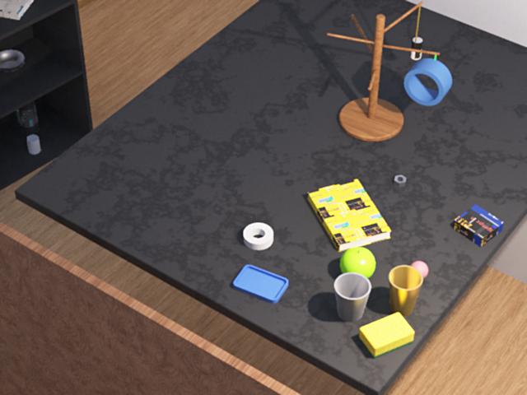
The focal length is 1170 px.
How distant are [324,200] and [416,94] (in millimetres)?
335

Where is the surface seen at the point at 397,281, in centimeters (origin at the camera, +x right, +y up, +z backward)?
(28.0, -17.5, -243.9)

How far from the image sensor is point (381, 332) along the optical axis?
2366mm

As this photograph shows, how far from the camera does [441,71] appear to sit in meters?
2.666

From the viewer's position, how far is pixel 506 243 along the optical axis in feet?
11.829

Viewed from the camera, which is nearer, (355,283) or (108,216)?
(355,283)

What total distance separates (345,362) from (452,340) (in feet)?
3.966

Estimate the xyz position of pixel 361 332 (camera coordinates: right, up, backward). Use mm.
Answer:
(199, -276, -2377)

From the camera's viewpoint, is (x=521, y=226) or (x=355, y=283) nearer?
(x=355, y=283)

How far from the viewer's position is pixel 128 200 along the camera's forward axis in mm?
2692

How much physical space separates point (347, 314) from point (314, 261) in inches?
7.38

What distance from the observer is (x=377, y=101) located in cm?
294.0

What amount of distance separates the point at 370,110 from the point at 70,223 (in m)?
0.785

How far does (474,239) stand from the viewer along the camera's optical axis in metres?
2.592

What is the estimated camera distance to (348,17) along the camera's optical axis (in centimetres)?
323.1

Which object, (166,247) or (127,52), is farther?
(127,52)

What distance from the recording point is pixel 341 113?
2906 millimetres
